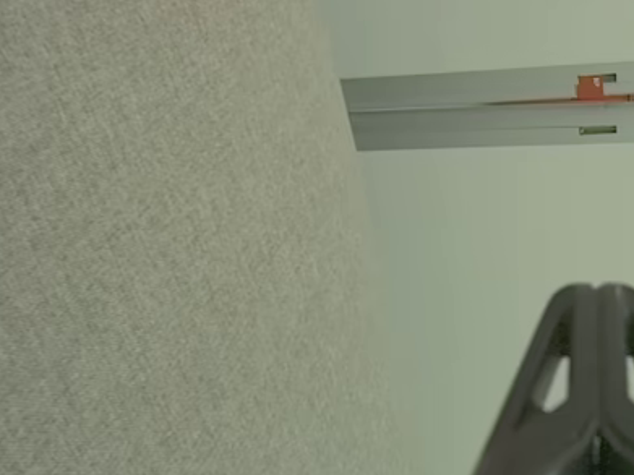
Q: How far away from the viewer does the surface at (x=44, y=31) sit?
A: Roughly 0.232 m from the viewpoint.
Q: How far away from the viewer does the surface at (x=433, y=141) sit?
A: Roughly 0.768 m from the viewpoint.
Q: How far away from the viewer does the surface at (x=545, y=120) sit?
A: Roughly 0.719 m from the viewpoint.
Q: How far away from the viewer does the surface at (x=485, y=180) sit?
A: Roughly 0.767 m from the viewpoint.
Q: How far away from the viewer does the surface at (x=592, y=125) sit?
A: Roughly 0.702 m from the viewpoint.
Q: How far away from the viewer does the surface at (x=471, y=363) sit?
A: Roughly 0.874 m from the viewpoint.
